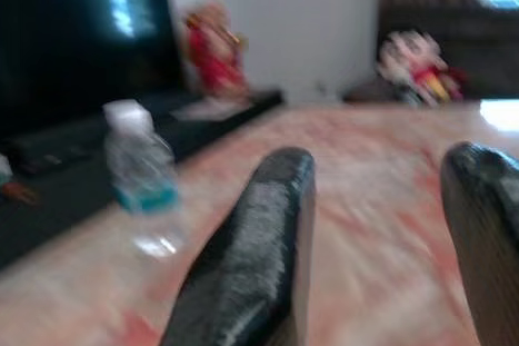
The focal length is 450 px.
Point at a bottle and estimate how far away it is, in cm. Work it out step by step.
Pixel: (140, 160)
Opposite edges: (131, 100), (156, 257)
Size in pixels = √((156 - 131)² + (257 - 100)²) = 159 px
Physical size ≈ 14.8 cm
Distance from the camera = focal length × physical size / size in pixels = 450 × 14.8 / 159 = 41.9 cm
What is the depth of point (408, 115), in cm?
88.5
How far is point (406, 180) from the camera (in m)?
0.563
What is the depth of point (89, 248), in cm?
46.1
